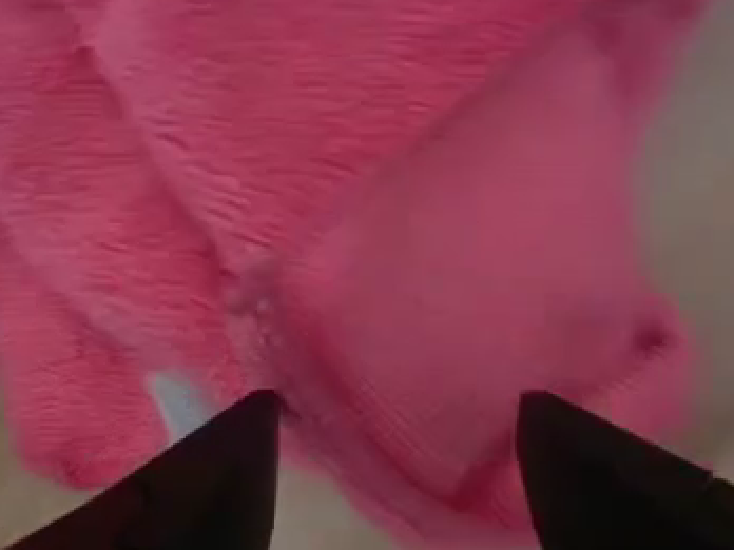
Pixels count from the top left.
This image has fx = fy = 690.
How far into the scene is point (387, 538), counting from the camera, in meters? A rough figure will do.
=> 0.15 meters.
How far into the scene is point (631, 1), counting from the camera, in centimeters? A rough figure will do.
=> 14 centimeters.
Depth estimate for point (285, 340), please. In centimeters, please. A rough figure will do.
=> 12 centimeters.
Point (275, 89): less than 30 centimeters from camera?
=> Yep.
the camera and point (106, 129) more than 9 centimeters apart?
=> Yep.
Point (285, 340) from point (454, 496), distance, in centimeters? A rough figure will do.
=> 4 centimeters.
